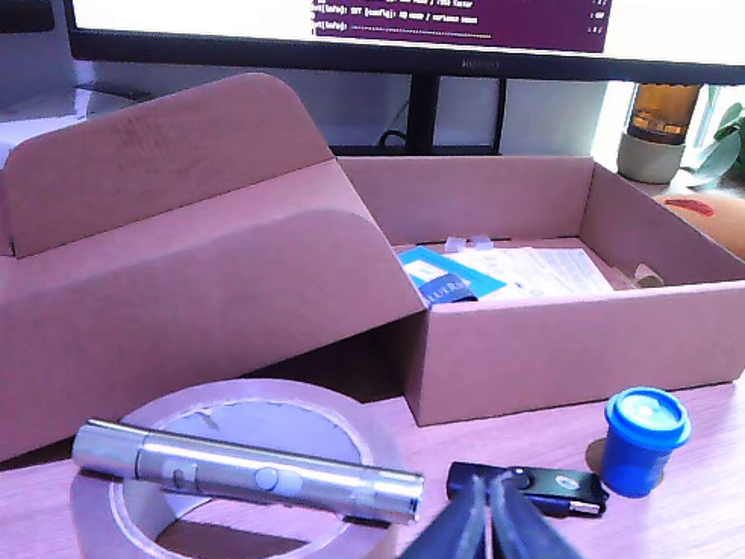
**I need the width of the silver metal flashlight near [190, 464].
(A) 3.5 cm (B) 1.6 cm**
B

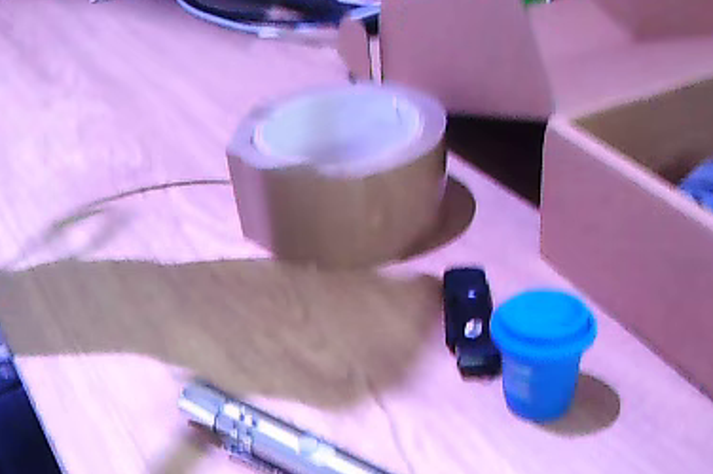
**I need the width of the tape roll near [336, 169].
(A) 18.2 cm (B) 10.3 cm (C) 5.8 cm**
B

